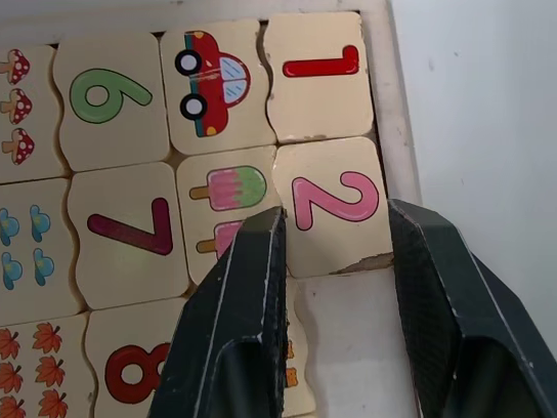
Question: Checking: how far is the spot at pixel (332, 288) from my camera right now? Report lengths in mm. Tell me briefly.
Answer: The spot at pixel (332, 288) is at a depth of 108 mm.

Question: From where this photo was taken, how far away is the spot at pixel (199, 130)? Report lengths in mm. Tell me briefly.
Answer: The camera is separated from the spot at pixel (199, 130) by 107 mm.

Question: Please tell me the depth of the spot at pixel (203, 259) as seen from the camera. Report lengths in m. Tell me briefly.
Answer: The camera sees the spot at pixel (203, 259) at a depth of 0.107 m.

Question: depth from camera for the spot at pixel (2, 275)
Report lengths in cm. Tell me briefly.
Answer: Along the camera's viewing axis, the spot at pixel (2, 275) is 10.6 cm out.

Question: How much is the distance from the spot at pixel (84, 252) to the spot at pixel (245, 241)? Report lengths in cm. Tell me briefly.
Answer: distance from the spot at pixel (84, 252) to the spot at pixel (245, 241) is roughly 5.1 cm

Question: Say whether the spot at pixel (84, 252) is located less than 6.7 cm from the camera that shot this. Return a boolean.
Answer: false

